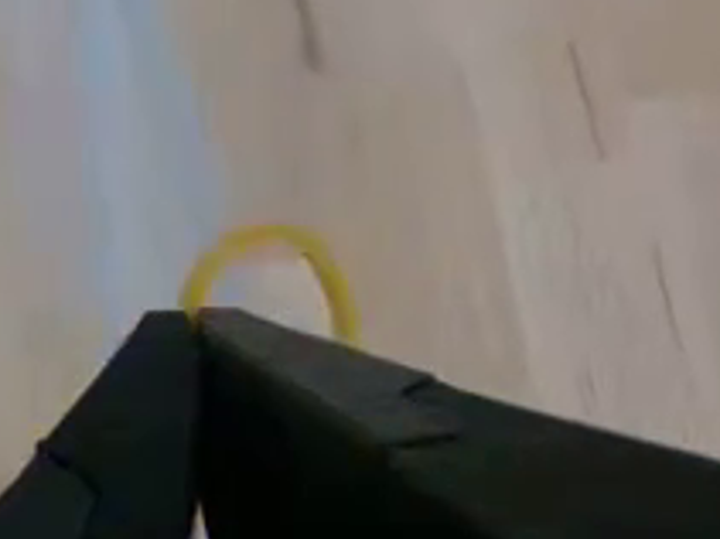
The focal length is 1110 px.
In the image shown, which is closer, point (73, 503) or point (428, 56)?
point (73, 503)

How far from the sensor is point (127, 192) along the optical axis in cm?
25.7

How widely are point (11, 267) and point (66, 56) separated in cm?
5.4

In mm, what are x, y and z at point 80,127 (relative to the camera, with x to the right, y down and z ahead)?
(-66, -33, 255)

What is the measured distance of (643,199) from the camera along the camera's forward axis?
1.025 ft

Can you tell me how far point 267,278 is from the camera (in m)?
0.268

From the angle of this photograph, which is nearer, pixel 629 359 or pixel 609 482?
pixel 609 482

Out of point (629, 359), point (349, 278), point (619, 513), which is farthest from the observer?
point (629, 359)

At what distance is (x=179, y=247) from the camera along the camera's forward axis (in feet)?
0.853

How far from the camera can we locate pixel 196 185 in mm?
264

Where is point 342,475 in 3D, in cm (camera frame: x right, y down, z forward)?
(-0.1, 1.3, 7.1)

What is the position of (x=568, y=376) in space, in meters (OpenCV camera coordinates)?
(0.048, 0.025, 0.294)

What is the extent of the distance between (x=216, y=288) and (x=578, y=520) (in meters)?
0.210

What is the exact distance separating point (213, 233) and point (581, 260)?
0.096m

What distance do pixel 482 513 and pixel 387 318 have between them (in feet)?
0.726

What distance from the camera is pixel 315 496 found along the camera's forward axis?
75 millimetres

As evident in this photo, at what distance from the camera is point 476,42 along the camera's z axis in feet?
0.989

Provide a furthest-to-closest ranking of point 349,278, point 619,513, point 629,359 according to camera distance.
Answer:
point 629,359
point 349,278
point 619,513

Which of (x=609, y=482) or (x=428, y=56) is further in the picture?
(x=428, y=56)

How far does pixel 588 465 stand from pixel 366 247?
21.5 cm

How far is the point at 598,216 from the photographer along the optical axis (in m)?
0.306

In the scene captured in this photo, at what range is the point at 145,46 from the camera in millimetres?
265

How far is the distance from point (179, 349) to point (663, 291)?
0.768ft
